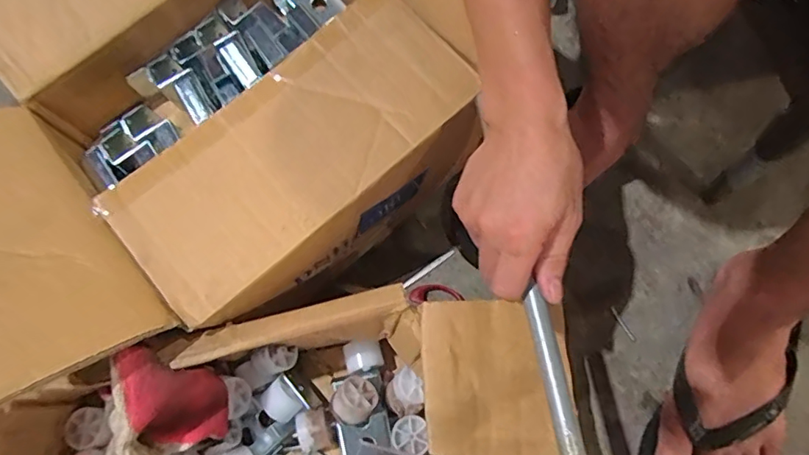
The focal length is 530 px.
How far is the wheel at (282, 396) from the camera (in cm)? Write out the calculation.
Edge pixels: (268, 386), (295, 416)
True size ≈ 3.6 cm
Size in the image = √((295 − 268)² + (416 − 386)²) = 40 px
Depth = focal length × true size ÷ size in the image = 530 × 3.6 ÷ 40 = 47.7 cm
